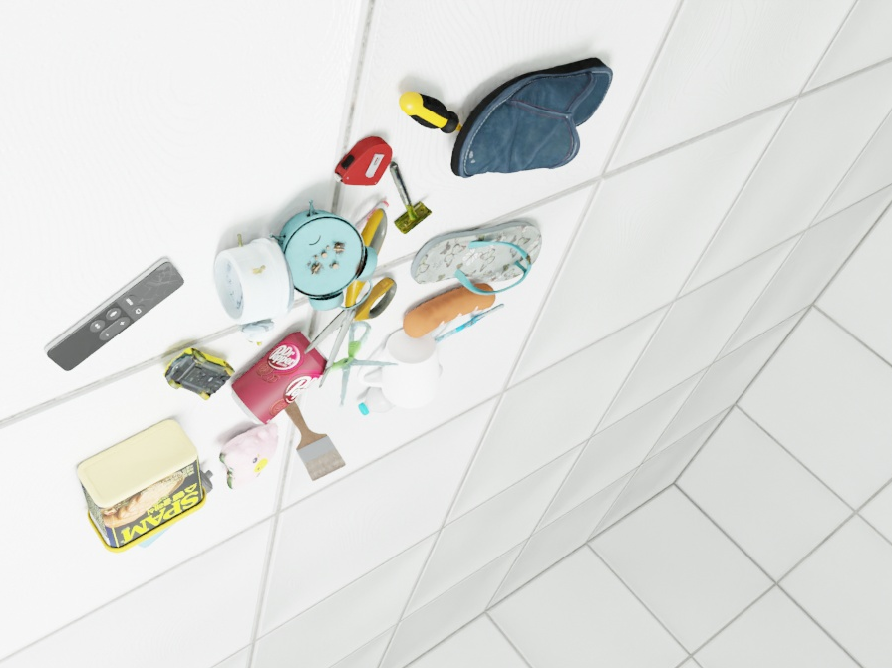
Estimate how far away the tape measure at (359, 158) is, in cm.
93.7
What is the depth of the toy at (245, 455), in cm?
119.8
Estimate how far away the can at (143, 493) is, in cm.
106.6
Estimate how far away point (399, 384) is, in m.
1.315
